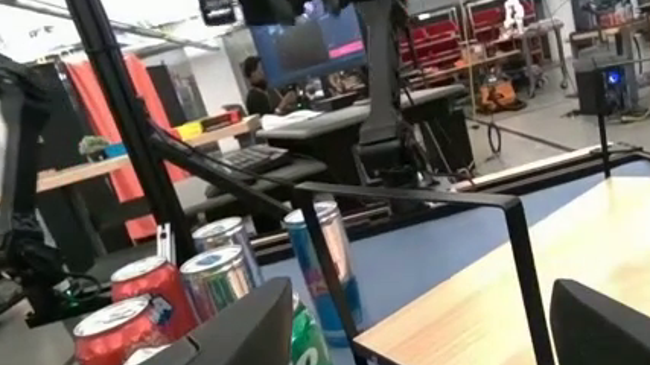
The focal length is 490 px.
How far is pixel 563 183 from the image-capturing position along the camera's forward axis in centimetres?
76.6

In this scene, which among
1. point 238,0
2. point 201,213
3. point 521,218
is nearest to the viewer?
point 521,218

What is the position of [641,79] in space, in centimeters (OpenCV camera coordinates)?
(284.8, -93.4, 416.0)

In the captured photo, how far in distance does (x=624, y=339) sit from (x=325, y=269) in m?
0.314

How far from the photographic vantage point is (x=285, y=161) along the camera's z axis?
139.0 centimetres

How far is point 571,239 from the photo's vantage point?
451mm

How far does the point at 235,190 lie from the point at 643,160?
0.643 m

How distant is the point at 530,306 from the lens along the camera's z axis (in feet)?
0.673

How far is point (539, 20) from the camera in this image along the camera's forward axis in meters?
4.341

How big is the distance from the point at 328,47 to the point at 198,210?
66.6 centimetres

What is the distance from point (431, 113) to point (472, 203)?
1.216m

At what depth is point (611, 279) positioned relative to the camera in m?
0.358

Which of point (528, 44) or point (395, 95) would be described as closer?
point (395, 95)

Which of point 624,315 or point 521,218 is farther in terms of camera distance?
point 521,218

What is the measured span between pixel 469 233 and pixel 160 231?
18.77 inches

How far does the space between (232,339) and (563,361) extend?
0.064 m

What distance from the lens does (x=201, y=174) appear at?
80.0 cm

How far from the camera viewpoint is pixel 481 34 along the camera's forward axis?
172.34 inches

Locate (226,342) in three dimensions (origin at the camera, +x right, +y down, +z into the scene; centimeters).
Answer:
(-1.5, 2.4, 7.4)

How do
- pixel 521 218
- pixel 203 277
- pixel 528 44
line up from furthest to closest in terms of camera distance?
pixel 528 44 > pixel 203 277 > pixel 521 218

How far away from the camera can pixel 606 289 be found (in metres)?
0.346

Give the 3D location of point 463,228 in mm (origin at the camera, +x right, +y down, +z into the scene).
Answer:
(206, 69, 707)

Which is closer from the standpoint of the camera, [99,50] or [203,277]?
[203,277]
